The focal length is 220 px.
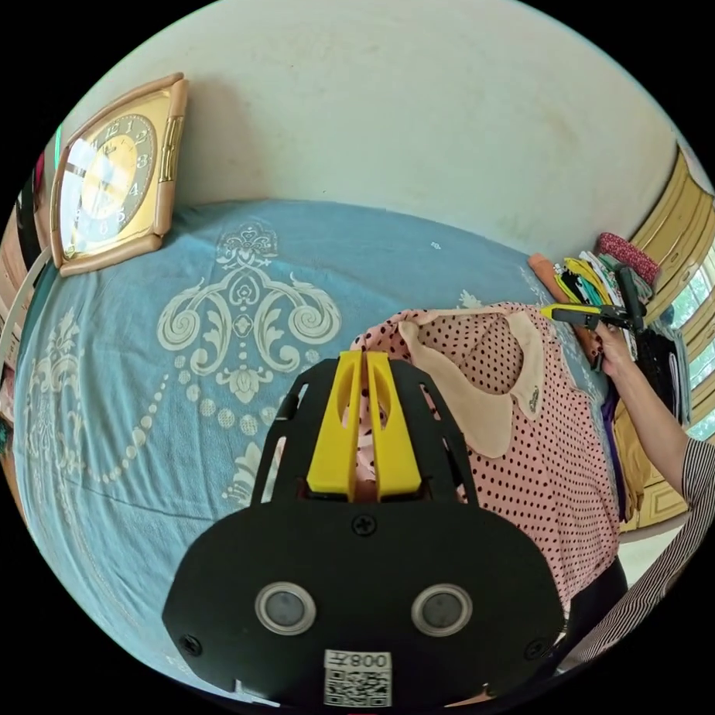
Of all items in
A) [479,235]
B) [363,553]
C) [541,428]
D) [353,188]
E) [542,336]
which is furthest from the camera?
[479,235]

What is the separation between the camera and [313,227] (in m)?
0.347

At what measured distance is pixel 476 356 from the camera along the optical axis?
0.284 metres

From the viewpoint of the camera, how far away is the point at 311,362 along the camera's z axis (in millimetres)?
235

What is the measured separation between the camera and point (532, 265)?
56.0 cm

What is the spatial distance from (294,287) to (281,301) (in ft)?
0.097

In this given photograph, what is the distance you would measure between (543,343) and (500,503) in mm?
322

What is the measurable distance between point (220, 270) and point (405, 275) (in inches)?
11.24

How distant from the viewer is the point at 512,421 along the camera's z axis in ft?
0.830

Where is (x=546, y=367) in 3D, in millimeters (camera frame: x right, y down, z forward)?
(365, 19, 325)

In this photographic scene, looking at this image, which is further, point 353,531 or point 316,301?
point 316,301

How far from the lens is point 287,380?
0.219m

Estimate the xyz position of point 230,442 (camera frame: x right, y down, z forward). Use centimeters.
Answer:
(-12.0, 7.9, 17.6)

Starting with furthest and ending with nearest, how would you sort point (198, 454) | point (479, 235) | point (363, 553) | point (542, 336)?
point (479, 235) > point (542, 336) > point (198, 454) > point (363, 553)

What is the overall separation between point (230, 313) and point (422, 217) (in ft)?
1.635

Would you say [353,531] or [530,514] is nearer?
[353,531]

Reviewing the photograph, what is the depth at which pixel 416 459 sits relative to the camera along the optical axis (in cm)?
6.8

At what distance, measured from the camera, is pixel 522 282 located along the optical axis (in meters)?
0.488

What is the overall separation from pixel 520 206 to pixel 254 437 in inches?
34.48

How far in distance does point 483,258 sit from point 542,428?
41.5 centimetres

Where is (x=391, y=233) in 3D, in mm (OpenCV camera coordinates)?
(67, -248, 392)

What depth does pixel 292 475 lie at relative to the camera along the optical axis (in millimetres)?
63
